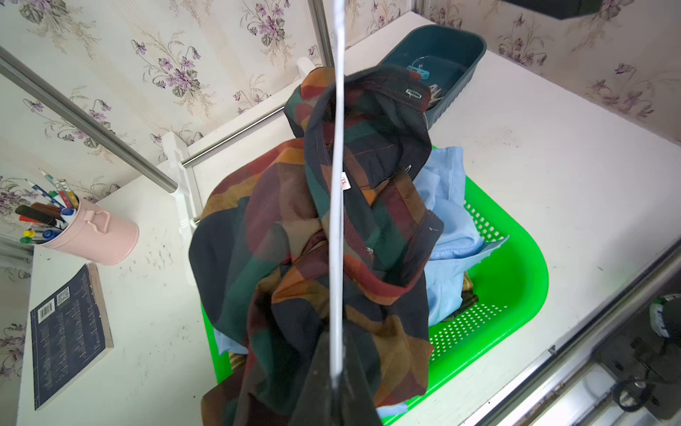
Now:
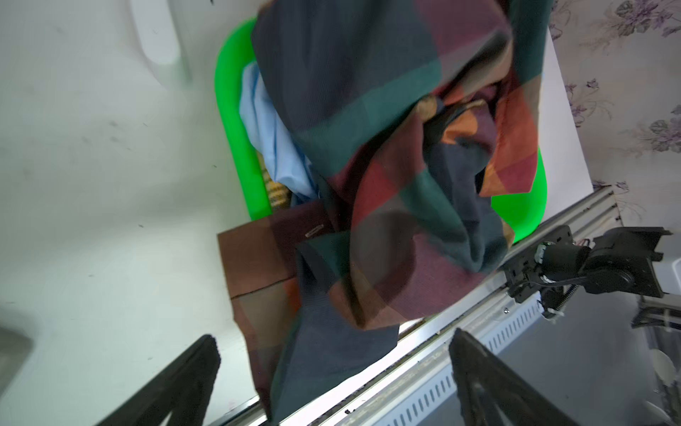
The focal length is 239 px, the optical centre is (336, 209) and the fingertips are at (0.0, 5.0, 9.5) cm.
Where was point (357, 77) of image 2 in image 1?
[226, 282]
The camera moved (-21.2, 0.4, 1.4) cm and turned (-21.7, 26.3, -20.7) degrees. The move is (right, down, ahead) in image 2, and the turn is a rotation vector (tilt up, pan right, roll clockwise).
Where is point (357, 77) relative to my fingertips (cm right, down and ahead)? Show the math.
Same point in image 1: (226, 282)
Lens distortion: small
With the camera's turn undone = (226, 282) rotated by (21.7, -26.3, 20.7) degrees = (34, 112)
Disparity in x = 34 − 357 = -323 px
Pixels from centre = 34 − 336 = -302 px
Depth = (focal length × move right − pixels from centre × move ahead) / disparity = (239 × (-21.2) − (-302) × 1.4) / (-323) = (-5066.8 − (-422.8)) / (-323) = -4644 / (-323) = 14.4 cm
Right of the camera ≈ 1.2 cm
Down from the camera ≈ -7.5 cm
From the fingertips = (right, down, depth) − fingertips = (1.2, -7.5, 14.4) − (0.0, 5.0, 9.5) = (1.2, -12.5, 4.9) cm
Between the fingers? no
